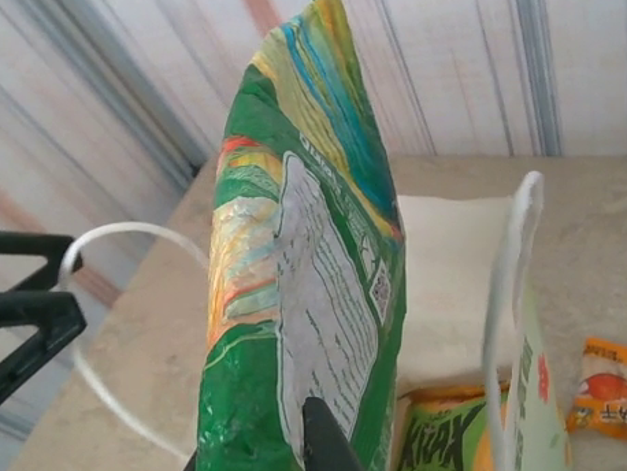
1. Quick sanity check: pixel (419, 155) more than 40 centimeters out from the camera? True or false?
True.
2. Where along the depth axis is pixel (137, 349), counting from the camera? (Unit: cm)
The depth is 67.5 centimeters.
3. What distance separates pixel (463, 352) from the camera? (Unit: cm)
Approximately 39.3 centimeters.
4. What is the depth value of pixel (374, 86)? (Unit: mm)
The depth is 616 millimeters.
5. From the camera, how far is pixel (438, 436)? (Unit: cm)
Roughly 36.2 centimeters from the viewpoint.
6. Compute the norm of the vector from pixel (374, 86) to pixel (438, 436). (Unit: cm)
Approximately 39.3 centimeters.
